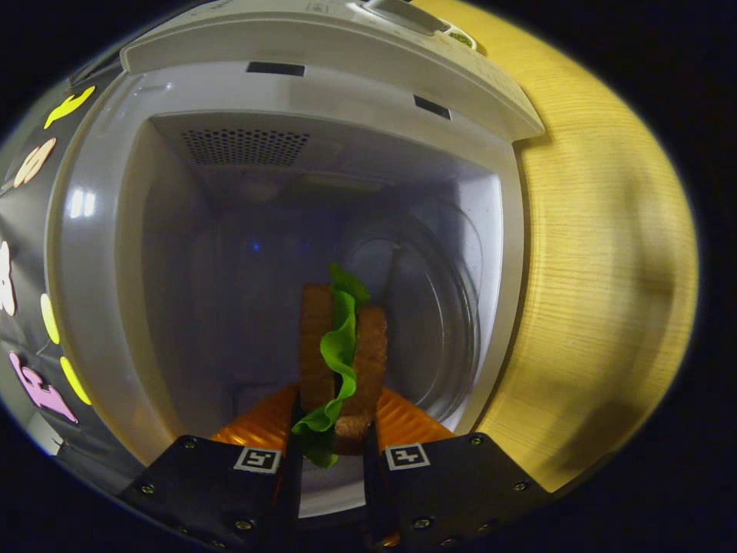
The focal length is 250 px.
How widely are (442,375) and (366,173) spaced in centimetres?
16.9

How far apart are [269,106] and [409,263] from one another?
0.546 feet

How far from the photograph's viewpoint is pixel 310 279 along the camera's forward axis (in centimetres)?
30.9

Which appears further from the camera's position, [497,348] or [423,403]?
[423,403]

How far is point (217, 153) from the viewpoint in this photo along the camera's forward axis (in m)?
0.082

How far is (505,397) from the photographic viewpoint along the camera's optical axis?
6.45 inches

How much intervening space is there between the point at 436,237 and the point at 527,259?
0.075m

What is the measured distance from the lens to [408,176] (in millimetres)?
138

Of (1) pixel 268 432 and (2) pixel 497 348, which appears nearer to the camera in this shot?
(1) pixel 268 432

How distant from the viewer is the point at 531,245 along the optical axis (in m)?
0.154

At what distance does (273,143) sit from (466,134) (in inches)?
3.68

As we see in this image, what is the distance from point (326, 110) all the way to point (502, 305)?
15.1 cm

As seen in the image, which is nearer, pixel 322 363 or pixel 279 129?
pixel 279 129

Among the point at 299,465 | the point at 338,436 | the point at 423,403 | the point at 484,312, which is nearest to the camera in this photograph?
the point at 299,465

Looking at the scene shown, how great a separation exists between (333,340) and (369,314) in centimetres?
2.4

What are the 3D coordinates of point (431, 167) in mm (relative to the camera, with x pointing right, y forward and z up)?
(36, 117, 66)

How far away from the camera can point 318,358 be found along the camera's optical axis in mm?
100

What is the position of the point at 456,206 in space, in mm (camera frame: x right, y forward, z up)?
(61, 152, 52)

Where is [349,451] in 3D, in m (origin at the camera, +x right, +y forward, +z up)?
(-0.004, 0.081, -0.086)

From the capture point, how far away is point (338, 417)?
8.7cm

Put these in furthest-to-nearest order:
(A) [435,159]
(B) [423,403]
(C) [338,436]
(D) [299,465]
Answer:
1. (B) [423,403]
2. (A) [435,159]
3. (C) [338,436]
4. (D) [299,465]

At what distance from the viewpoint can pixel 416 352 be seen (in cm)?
19.6

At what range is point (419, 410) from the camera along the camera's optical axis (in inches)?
3.85
